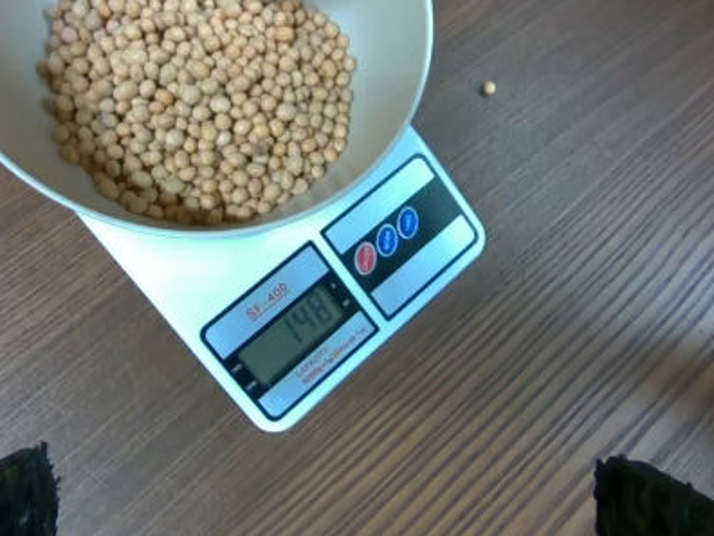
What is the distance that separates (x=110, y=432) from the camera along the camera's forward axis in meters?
0.26

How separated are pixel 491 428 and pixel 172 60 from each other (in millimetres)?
235

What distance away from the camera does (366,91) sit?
0.24m

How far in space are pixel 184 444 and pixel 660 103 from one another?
0.34m

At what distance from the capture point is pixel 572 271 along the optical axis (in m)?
0.34

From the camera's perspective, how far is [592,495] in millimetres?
318

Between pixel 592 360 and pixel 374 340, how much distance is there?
0.435 ft

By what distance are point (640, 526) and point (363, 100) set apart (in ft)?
0.64

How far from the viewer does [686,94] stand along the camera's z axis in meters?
0.37

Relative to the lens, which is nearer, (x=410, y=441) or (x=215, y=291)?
(x=215, y=291)

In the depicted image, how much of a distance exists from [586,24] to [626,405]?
0.747 ft

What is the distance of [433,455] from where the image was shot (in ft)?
0.98

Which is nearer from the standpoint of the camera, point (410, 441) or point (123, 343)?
point (123, 343)

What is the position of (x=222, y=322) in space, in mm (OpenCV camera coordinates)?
(-60, 24, 261)

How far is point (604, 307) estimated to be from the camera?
1.106 ft

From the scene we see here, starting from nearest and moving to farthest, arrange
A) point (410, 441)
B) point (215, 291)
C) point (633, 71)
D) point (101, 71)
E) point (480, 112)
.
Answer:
1. point (101, 71)
2. point (215, 291)
3. point (410, 441)
4. point (480, 112)
5. point (633, 71)

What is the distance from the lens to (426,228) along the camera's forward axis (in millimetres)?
297

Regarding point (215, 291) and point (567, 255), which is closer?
point (215, 291)

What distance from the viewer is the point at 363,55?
0.25 metres

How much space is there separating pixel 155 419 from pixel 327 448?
8.3 centimetres

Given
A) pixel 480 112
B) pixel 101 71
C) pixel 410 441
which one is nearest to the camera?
pixel 101 71

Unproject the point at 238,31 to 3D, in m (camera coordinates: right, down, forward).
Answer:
(-0.049, -0.099, 0.244)

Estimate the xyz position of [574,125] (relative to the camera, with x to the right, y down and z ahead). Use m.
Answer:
(0.127, -0.084, 0.348)
